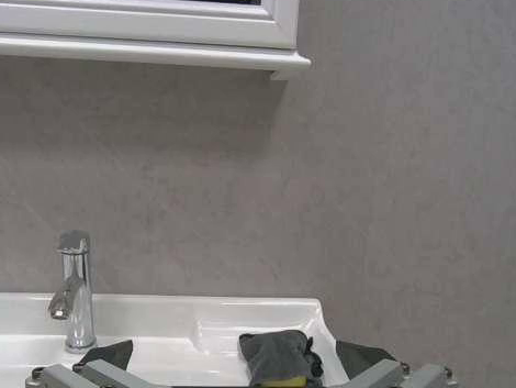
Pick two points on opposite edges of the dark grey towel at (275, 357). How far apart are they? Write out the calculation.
True size ~ 11.0 cm
Edge pixels: (245, 358), (319, 356)
Apparent size = sqrt((319 - 245)**2 + (358 - 356)**2) = 74 px
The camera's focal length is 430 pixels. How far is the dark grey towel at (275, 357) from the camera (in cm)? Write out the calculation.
Depth = focal length * true size / apparent size = 430 * 11.0 / 74 = 63.9 cm
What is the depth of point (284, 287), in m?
0.77
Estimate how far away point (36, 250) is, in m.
0.72
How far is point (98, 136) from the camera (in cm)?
68.2
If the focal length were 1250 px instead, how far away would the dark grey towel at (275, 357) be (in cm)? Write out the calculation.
Depth = focal length * true size / apparent size = 1250 * 11.0 / 74 = 185.8 cm
